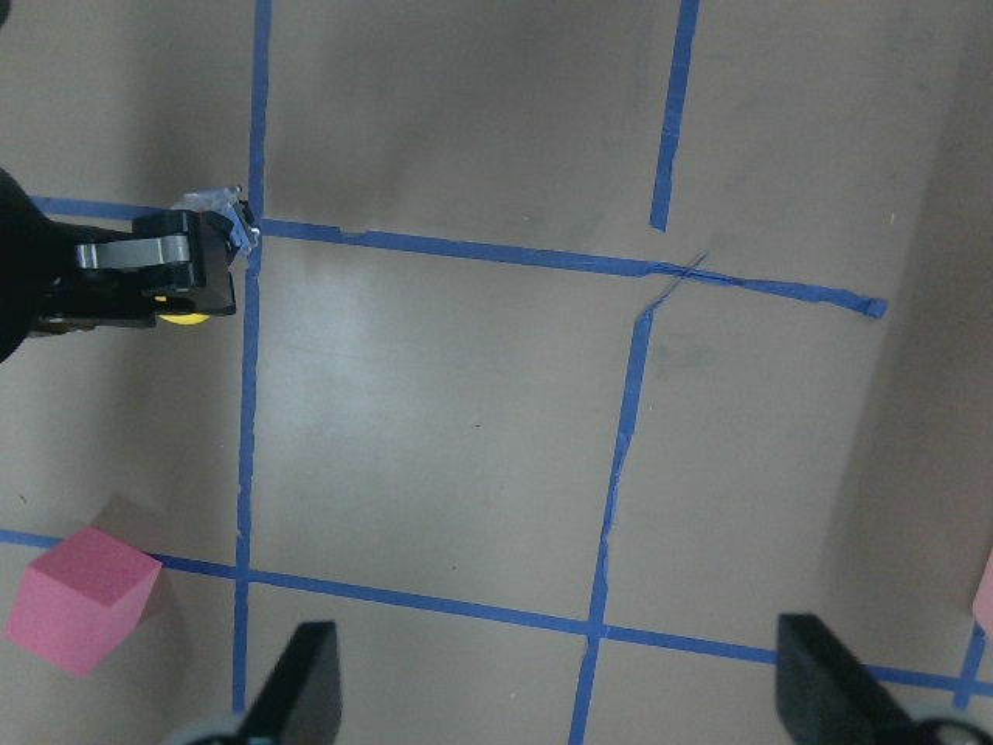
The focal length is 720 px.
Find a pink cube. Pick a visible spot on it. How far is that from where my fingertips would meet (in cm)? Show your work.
Where the fingertips would meet: at (553, 634), depth ~ 16.0 cm
Pink cube: at (84, 590), depth ~ 44.8 cm
Ahead = object depth - fingertip depth = 44.8 - 16.0 = 28.8 cm
Right of the fingertips ~ -27.0 cm
Down from the fingertips ~ 7.7 cm
Distance = sqrt(ahead**2 + right**2 + down**2) = sqrt(28.8**2 + (-27.0)**2 + 7.7**2) = 40.2 cm
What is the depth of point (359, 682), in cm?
50.8
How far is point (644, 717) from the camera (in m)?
0.489
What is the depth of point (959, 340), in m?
0.414
